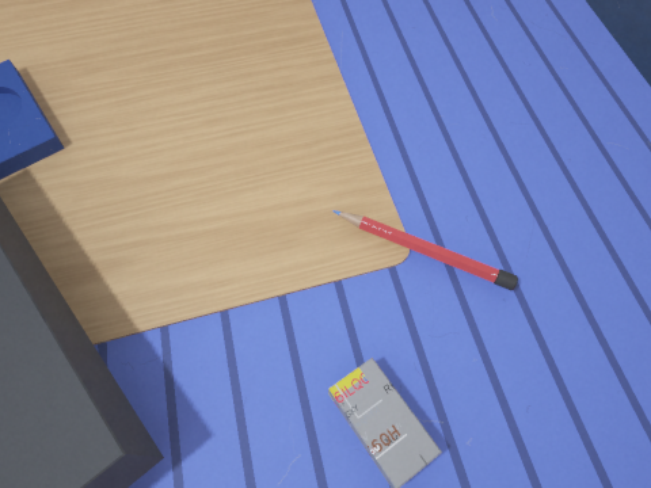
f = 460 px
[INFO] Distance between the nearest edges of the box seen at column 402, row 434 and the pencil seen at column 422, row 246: 0.08 m
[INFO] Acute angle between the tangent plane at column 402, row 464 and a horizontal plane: 0 degrees
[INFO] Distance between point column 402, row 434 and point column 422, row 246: 0.12 m
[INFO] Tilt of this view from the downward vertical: 27 degrees
